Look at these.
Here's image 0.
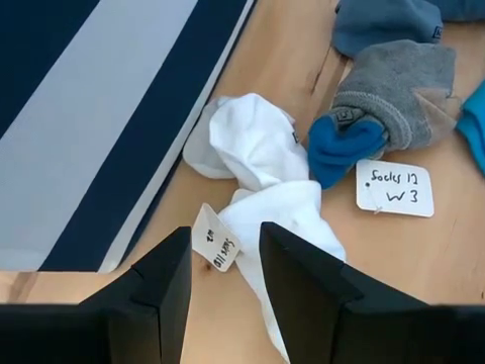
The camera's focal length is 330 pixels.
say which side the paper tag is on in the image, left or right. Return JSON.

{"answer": "right"}

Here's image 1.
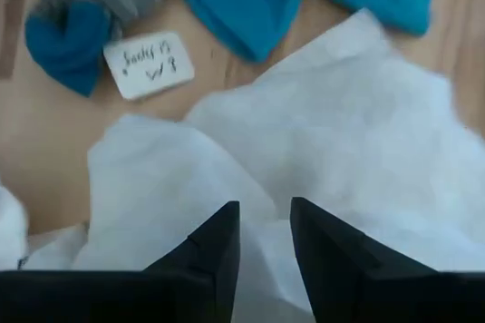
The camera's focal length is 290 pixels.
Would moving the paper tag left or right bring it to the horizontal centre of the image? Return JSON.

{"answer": "right"}

